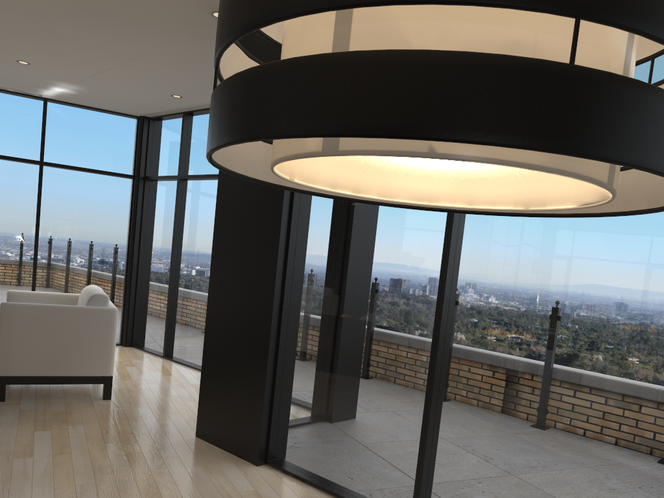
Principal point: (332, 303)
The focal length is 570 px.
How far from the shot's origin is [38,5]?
3.68 meters

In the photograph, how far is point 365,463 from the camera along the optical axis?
3118mm

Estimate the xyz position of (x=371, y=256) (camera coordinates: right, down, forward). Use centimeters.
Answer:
(21, -26, 311)

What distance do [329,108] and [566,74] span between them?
0.18 metres

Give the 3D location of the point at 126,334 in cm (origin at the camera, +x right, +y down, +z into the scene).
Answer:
(-247, 37, 689)

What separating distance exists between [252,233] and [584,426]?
218cm

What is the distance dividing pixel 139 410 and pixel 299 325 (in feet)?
5.71

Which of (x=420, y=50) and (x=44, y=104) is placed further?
(x=44, y=104)

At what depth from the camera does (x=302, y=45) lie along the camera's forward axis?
567 mm

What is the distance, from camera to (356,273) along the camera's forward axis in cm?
317

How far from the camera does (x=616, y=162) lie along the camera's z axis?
435mm

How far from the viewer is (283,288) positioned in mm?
3484

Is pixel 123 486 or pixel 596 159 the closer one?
pixel 596 159

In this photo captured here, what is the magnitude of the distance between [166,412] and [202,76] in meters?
2.81

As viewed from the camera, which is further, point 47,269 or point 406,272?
point 47,269

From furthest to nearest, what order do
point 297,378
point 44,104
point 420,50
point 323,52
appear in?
point 44,104, point 297,378, point 323,52, point 420,50

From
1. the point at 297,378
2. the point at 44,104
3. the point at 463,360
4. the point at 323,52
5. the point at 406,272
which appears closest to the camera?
the point at 323,52

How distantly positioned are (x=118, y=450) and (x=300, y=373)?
48.6 inches

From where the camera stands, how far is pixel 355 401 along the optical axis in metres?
3.17

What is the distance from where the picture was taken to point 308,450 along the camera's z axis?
340 cm

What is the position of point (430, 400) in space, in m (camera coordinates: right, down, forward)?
(0.48, 0.47, 2.79)

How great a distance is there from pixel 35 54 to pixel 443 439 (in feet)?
14.7

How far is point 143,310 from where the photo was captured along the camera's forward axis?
22.5 ft
